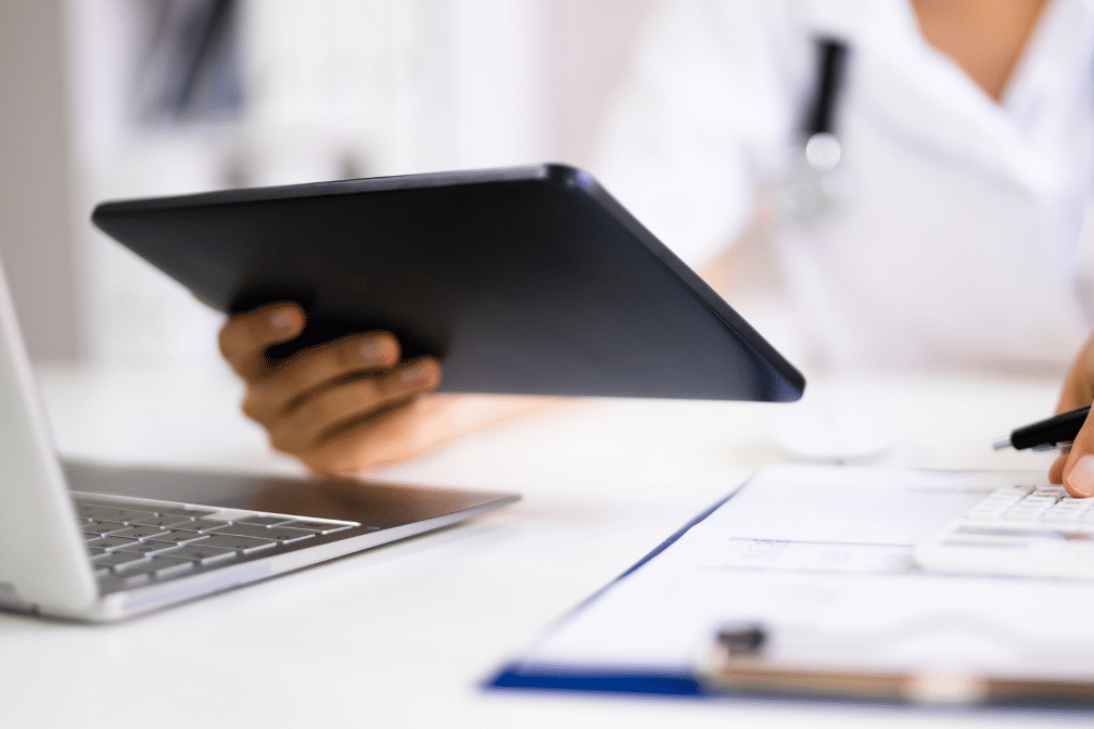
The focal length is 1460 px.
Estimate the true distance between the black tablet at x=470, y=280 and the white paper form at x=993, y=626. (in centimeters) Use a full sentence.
The vector from the black tablet at x=470, y=280 to the white paper form at x=993, y=626 has a length of 24.5cm.
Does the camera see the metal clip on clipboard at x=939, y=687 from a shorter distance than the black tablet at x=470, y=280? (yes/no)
yes
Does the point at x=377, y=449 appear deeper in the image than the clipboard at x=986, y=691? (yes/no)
yes
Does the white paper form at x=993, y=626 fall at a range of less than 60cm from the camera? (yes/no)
yes
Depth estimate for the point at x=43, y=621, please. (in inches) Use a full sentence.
The point at x=43, y=621 is at a depth of 16.5in.
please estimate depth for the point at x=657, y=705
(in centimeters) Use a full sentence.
The distance from the camera to the point at x=657, y=705 is 34.7cm.
